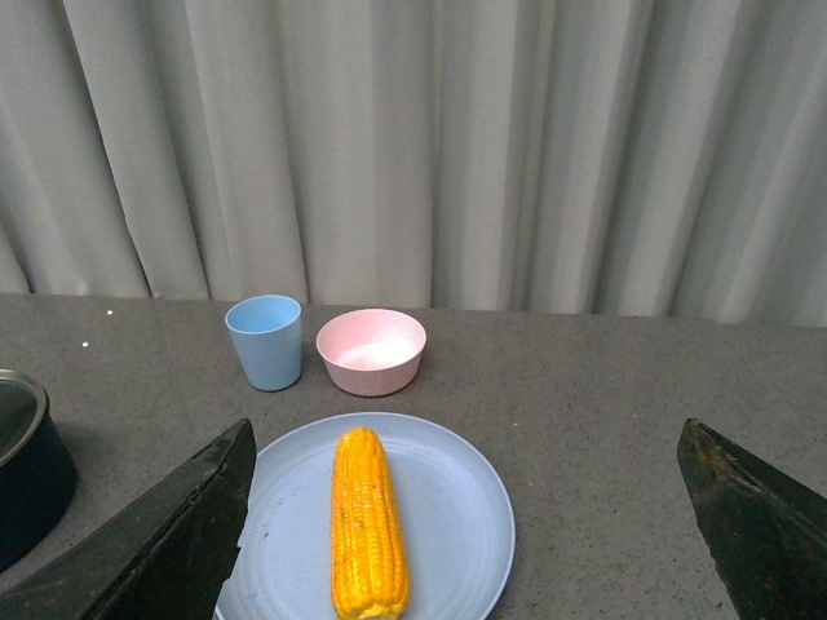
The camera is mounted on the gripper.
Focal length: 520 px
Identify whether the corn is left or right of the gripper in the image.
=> Left
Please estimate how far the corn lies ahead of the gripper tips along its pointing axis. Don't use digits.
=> Six inches
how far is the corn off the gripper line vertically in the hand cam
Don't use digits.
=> Down: nine inches
